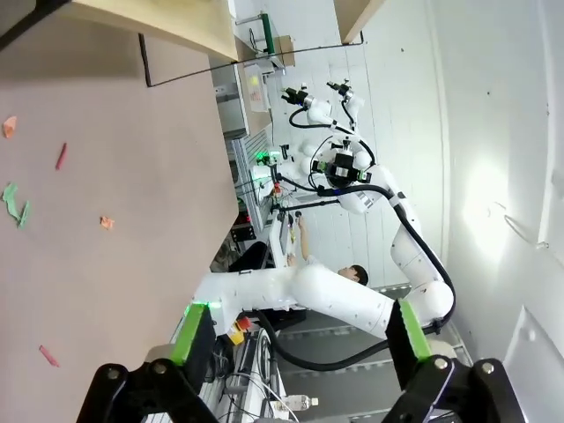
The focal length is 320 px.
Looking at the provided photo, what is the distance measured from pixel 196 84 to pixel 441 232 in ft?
9.867

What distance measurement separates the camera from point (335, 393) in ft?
7.458

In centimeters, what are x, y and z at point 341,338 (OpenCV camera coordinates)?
(48.3, 100.6, 275.1)

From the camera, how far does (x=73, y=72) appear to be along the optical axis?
306 millimetres

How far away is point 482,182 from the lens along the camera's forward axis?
89.90 inches

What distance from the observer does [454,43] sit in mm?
2245

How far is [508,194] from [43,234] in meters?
2.543

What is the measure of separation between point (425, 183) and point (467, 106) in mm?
910

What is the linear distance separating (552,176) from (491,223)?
0.812 meters

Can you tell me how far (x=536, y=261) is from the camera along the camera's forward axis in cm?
167.6

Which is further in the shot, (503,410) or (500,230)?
(500,230)

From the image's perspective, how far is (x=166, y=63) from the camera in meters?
0.599

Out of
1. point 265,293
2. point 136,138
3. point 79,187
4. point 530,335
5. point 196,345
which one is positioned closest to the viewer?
point 196,345

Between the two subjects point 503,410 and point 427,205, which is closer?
point 503,410

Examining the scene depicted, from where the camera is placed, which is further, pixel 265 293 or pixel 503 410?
pixel 265 293

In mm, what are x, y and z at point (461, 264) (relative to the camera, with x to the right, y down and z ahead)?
(1666, 352, 2748)

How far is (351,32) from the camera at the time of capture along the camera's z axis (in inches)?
13.52

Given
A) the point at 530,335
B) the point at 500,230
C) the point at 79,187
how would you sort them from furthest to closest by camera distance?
the point at 500,230 → the point at 530,335 → the point at 79,187

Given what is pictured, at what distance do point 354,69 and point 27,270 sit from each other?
3009 mm

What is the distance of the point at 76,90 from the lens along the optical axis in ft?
1.030

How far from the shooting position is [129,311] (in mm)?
382

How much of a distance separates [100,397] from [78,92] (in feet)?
1.300

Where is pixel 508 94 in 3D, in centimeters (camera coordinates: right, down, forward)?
(157.2, -95.3, 174.5)
